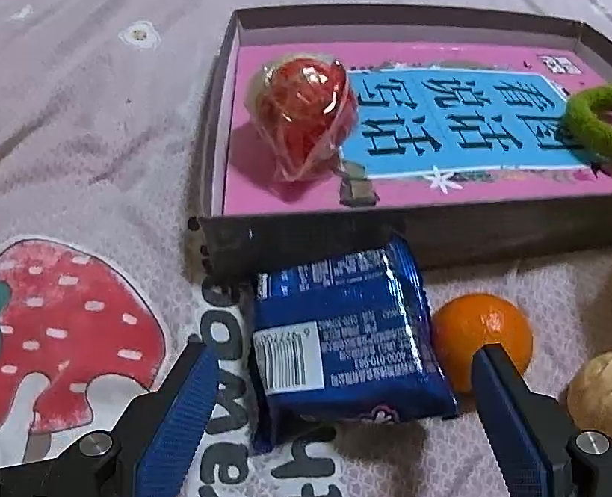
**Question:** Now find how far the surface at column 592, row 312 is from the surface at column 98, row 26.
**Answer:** 40.6 cm

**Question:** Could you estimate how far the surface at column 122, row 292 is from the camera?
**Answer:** 17.1 cm

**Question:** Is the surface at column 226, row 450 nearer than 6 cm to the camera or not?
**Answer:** No

